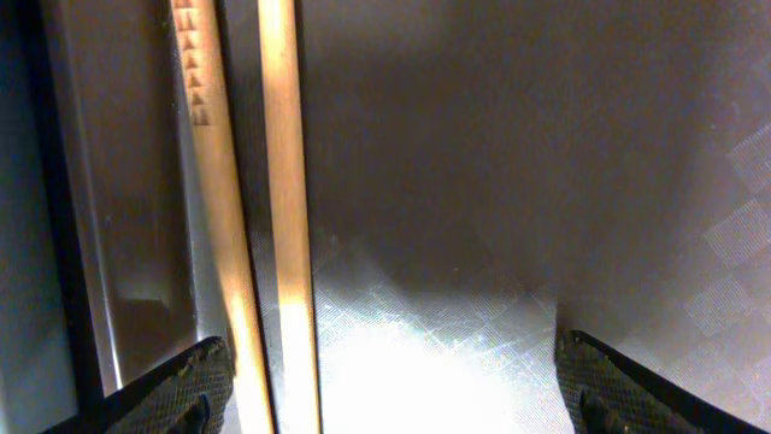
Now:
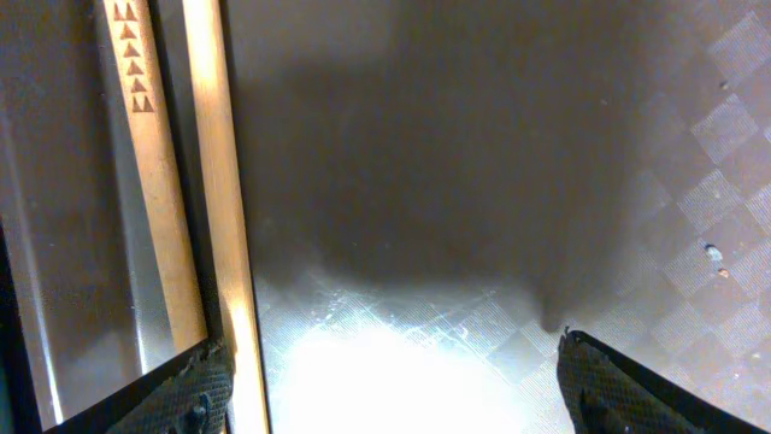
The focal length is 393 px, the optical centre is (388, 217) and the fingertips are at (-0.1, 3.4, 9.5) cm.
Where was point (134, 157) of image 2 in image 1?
[193, 169]
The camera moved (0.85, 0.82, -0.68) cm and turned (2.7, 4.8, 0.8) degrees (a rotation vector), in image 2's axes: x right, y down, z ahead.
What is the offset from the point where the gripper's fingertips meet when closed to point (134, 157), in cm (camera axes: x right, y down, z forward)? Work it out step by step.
In image 1: (193, 169)
Lens distortion: small
With the camera's turn undone = (193, 169) rotated by (-2.7, -4.8, -0.8) degrees = (151, 189)
Disparity in y = 189 - 157 = 32 px
Pixels from centre = 189 - 217 = -28 px
Depth = (focal length * move down - pixels from centre * move ahead) / disparity = (393 * 0.82 - (-28) * (-0.68)) / 32 = (322.26 - 19.04) / 32 = 303.22 / 32 = 9.5 cm
Right of the camera = (x - centre x) * depth / focal length = (134 - 388) * 9.5 / 393 = -6.1 cm
Down from the camera = (y - centre y) * depth / focal length = (157 - 217) * 9.5 / 393 = -1.5 cm
Offset = (right, down, depth) - fingertips = (-6.1, -1.5, 9.5) - (-0.1, 3.4, 9.5) = (-6.0, -4.9, 0.0) cm
Between the fingers? no
